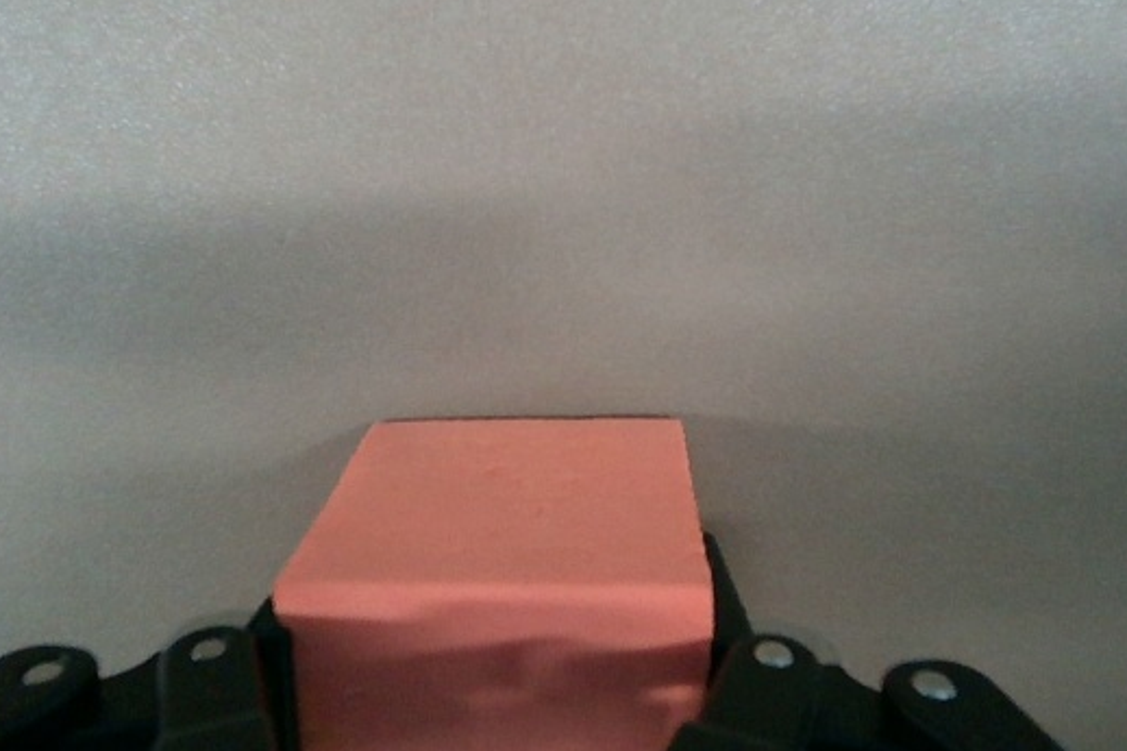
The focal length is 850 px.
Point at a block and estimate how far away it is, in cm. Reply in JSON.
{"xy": [492, 599], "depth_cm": 11.2}
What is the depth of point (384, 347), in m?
0.169
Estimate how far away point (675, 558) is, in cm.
11.8
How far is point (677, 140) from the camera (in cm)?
16.0
